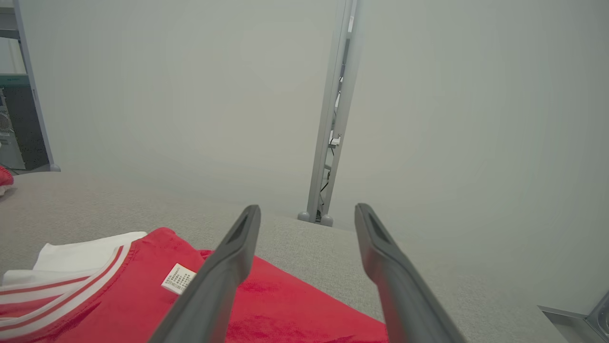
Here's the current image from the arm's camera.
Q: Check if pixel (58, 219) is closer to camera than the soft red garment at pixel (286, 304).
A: nope
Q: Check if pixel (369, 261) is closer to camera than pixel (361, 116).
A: yep
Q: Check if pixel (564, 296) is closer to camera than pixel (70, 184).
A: nope
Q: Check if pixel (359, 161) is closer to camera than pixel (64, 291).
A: nope
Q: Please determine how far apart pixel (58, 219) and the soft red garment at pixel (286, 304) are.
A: My estimate is 364 millimeters.
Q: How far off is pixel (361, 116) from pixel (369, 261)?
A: Just about 599 millimeters.
